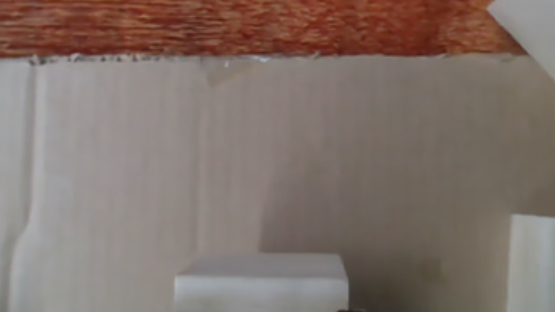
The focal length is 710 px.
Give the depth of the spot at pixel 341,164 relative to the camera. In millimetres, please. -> approximately 347 millimetres
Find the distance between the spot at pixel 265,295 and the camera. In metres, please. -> approximately 0.245 metres
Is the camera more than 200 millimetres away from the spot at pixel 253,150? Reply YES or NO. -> YES
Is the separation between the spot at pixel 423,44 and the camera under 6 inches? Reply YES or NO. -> NO
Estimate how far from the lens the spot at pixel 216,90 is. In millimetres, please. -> approximately 347 millimetres
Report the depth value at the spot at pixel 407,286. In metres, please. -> approximately 0.344 metres
